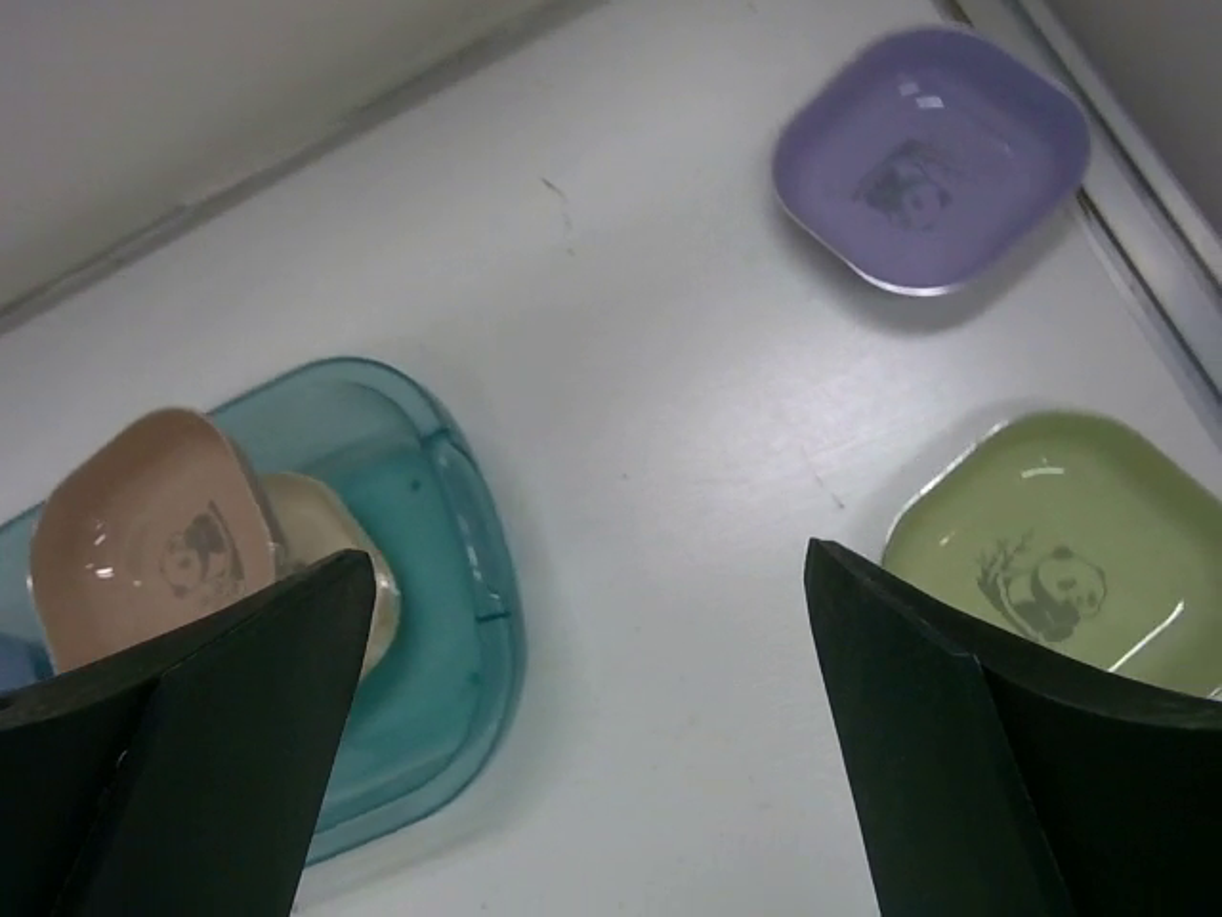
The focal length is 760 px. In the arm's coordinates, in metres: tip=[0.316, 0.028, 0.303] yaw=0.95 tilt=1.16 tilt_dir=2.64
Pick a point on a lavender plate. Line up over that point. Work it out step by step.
Lavender plate: at (940, 148)
Where the gripper would land: (753, 632)
Offset right in the picture ≈ 0.126 m
Offset up in the picture ≈ 0.267 m
Picture right, in the arm's axes = (cos(yaw), sin(yaw)) = (cos(0.95), sin(0.95)) = (0.582, 0.813)
Picture up, in the arm's axes = (-sin(yaw), cos(yaw)) = (-0.813, 0.582)
Move = offset right · picture right + offset up · picture up = 0.126 · (0.582, 0.813) + 0.267 · (-0.813, 0.582) = (-0.144, 0.258) m
New position = tip + move = (0.316, 0.028) + (-0.144, 0.258) = (0.172, 0.286) m
Length of the move = √((-0.144)² + 0.258²) = 0.295 m
Lined up before the move (within 0.02 m)? 0.295 ≥ 0.02, so no
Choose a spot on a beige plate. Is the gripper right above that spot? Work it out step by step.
Beige plate: at (155, 535)
Where the gripper would land: (753, 632)
Offset right in the picture ≈ -0.302 m
Offset up in the picture ≈ 0.053 m
Picture right, in the arm's axes = (cos(yaw), sin(yaw)) = (cos(0.95), sin(0.95)) = (0.582, 0.813)
Picture up, in the arm's axes = (-sin(yaw), cos(yaw)) = (-0.813, 0.582)
Move = offset right · picture right + offset up · picture up = -0.302 · (0.582, 0.813) + 0.053 · (-0.813, 0.582) = (-0.219, -0.215) m
New position = tip + move = (0.316, 0.028) + (-0.219, -0.215) = (0.097, -0.187) m
Length of the move = √((-0.219)² + (-0.215)²) = 0.307 m
Lined up (within 0.02 m)? 0.307 ≥ 0.02, so no
